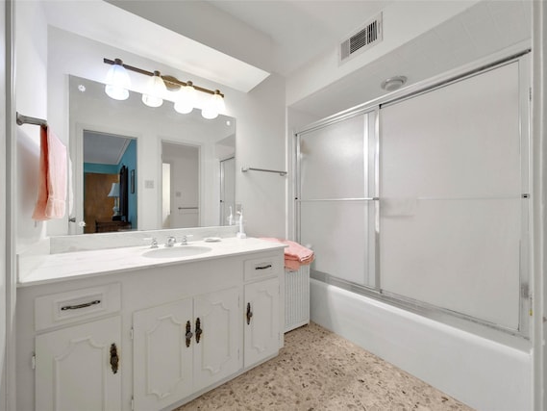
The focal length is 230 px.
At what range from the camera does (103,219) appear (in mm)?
1408

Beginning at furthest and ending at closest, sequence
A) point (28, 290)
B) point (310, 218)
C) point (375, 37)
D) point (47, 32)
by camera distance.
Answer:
point (310, 218)
point (375, 37)
point (47, 32)
point (28, 290)

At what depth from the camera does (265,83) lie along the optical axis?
2210mm

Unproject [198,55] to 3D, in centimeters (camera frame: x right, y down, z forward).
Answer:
(-53, -105, 162)

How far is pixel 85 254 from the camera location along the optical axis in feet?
4.03

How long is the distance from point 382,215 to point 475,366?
951 millimetres

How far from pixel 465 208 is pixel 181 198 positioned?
1828mm

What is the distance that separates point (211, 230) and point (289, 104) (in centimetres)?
145

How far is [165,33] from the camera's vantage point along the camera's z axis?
1415 mm

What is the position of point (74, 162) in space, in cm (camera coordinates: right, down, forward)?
(-118, -26, 133)

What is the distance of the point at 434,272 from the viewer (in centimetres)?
151

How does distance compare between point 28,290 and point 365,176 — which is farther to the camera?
point 365,176

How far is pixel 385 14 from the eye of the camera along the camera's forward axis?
1.55 m

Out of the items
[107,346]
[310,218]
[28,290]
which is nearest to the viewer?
[28,290]

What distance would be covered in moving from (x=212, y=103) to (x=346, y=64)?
42.4 inches

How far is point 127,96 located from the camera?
149 cm

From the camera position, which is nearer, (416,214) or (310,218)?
(416,214)

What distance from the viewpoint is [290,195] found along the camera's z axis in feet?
7.88

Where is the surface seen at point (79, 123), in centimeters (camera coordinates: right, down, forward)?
(-118, -49, 135)

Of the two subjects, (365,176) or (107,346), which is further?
(365,176)

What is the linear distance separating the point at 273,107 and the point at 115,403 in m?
2.33

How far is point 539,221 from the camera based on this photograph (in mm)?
326

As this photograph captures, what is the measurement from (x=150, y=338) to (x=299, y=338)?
122 cm
